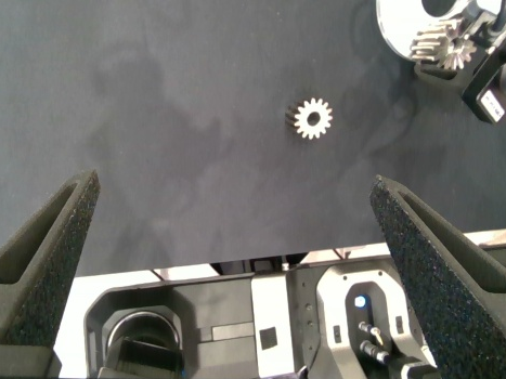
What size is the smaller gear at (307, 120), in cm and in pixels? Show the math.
Real size ≈ 4.2 cm
Opposite edges: (294, 128), (330, 108)
Size in the image = √((330 − 294)² + (128 − 108)²) = 41 px
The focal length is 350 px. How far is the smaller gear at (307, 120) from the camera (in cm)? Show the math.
Depth = focal length × real size ÷ size in the image = 350 × 4.2 ÷ 41 = 35.9 cm
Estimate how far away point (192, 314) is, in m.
0.481
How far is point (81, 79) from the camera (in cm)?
33.3
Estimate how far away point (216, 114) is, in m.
0.367
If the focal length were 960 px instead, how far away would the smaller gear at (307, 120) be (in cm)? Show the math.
Depth = focal length × real size ÷ size in the image = 960 × 4.2 ÷ 41 = 98.3 cm
